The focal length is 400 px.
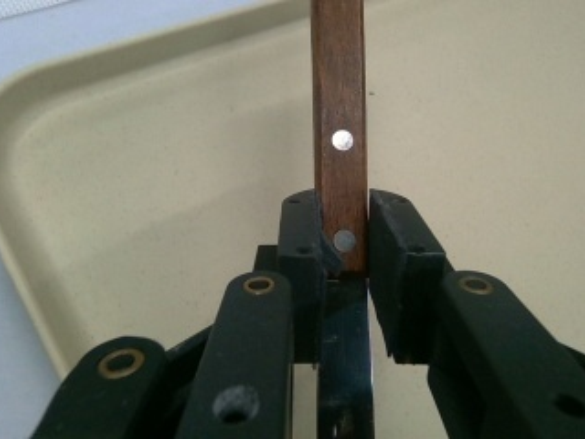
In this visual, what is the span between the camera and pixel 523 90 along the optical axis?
0.20 metres

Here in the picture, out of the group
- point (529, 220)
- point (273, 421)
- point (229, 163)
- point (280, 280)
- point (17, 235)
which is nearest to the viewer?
point (273, 421)

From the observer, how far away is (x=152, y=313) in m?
0.12

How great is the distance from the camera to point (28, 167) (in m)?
0.13

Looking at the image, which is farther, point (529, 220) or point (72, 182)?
point (529, 220)

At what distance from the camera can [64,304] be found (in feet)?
0.39

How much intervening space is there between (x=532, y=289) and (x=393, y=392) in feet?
0.25

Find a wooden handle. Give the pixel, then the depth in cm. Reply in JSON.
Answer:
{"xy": [339, 128], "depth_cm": 9.8}

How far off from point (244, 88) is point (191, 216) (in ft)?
0.19

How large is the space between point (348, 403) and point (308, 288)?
33mm

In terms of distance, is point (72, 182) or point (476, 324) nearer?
point (476, 324)

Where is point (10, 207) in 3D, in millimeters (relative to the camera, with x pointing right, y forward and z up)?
(-85, 121, 4)

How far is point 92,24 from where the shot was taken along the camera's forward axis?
0.526 ft

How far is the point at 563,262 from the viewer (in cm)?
16.8

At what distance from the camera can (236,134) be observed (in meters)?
0.15

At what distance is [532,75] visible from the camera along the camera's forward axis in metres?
0.21

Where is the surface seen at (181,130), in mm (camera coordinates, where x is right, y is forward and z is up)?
(-41, 147, 33)

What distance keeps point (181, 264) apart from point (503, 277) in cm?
12.5
